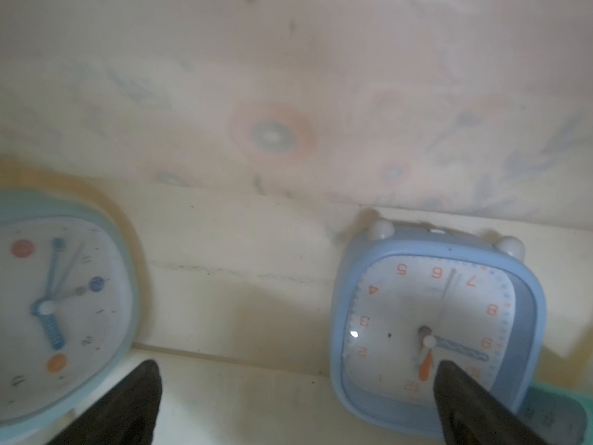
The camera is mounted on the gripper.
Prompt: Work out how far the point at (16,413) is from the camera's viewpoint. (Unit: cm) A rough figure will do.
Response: 12cm

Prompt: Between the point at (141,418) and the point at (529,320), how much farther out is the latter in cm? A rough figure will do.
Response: 5cm

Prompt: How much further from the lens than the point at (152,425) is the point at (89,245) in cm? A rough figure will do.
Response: 7cm

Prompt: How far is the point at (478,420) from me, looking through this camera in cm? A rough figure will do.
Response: 7cm

